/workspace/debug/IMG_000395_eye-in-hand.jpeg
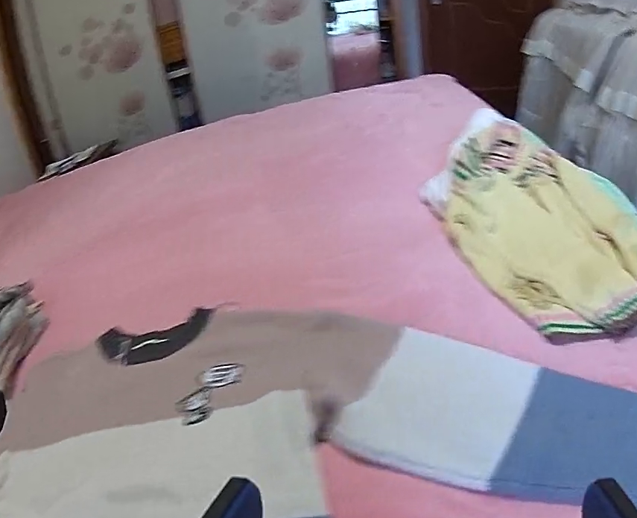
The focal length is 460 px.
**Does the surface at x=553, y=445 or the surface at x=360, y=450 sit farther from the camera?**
surface at x=360, y=450

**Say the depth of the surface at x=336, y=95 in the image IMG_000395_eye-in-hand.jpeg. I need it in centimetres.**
155.5

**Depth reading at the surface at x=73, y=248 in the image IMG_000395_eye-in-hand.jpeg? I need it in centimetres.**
97.5

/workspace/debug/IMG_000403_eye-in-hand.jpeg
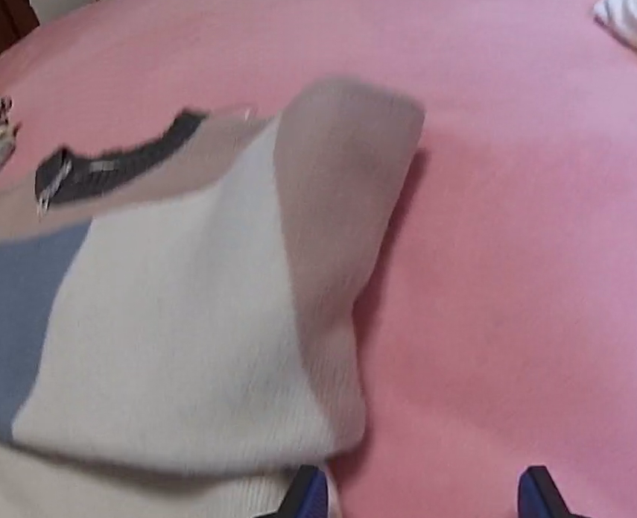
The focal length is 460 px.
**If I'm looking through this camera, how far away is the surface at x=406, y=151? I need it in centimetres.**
20.4

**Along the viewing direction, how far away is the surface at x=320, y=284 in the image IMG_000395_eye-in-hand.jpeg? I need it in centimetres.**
58.7

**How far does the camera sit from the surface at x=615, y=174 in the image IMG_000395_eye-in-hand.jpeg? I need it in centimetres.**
119.7

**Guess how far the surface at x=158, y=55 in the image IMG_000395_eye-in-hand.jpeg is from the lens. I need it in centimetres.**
210.4

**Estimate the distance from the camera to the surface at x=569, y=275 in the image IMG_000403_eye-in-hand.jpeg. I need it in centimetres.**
16.3

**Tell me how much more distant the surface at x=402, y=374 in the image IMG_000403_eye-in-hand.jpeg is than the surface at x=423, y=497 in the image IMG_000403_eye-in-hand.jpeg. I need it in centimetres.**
3.0

